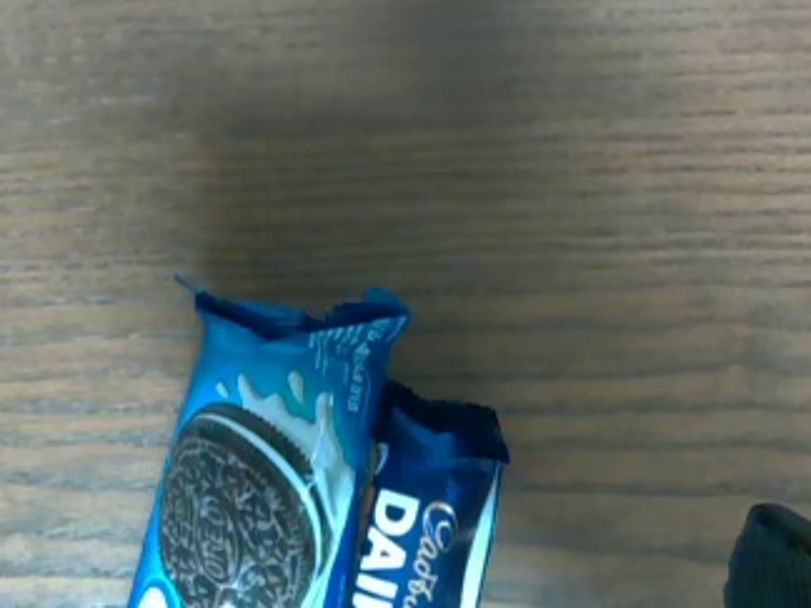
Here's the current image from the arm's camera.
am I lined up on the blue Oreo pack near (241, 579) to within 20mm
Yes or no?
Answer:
no
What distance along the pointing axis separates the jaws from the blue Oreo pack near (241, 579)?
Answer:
47mm
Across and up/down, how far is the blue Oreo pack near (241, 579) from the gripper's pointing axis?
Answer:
left 22mm; down 58mm
